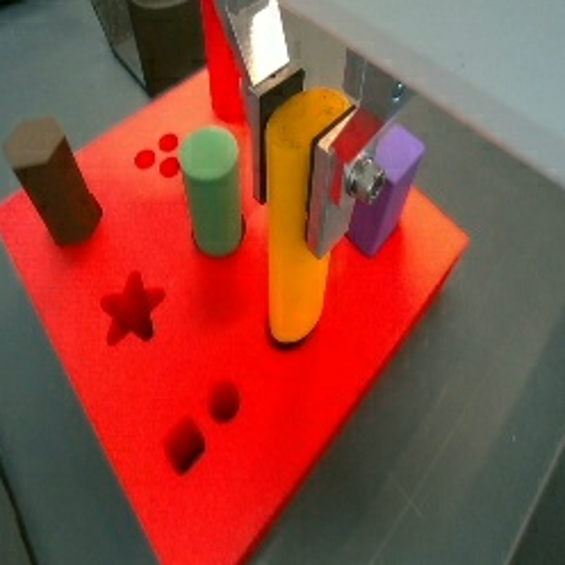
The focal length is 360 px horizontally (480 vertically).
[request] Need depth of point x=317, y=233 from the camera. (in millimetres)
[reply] 140
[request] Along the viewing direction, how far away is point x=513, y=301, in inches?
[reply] 11.0
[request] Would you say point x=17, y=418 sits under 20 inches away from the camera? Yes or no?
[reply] Yes.
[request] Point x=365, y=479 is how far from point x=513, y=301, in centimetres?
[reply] 16.3
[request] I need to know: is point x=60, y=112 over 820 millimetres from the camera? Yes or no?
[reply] No.
